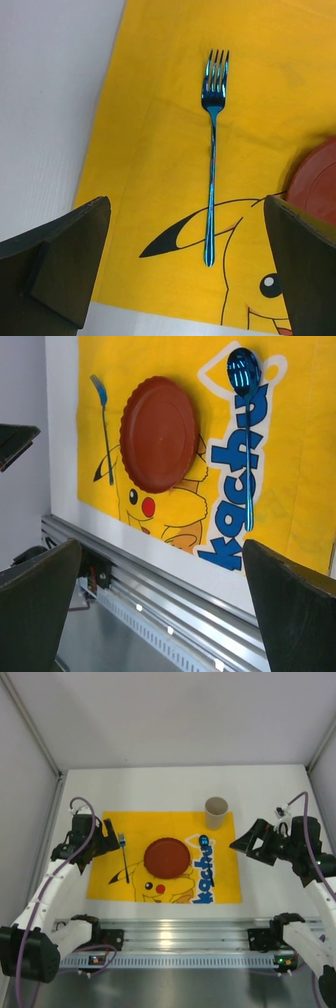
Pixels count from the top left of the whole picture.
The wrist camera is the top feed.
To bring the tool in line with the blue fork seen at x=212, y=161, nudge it right.
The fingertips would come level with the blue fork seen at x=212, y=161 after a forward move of 10 centimetres.
